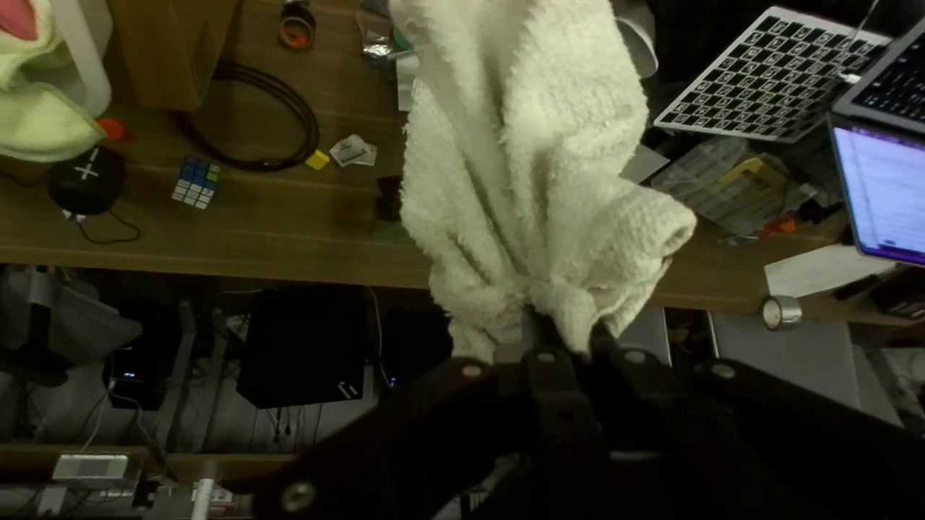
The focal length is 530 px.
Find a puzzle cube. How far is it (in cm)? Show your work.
Location: (196, 181)
Edges: (189, 206), (205, 160)
Size in the image = √((205 - 189)² + (206 - 160)²) = 49 px
Physical size ≈ 8.3 cm
Depth = focal length · physical size / size in the image = 530 · 8.3 / 49 = 89.8 cm
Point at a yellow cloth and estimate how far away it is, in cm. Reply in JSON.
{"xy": [35, 123], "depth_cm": 37.9}
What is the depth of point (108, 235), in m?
1.064
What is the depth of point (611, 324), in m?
0.152
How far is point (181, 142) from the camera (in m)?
0.885
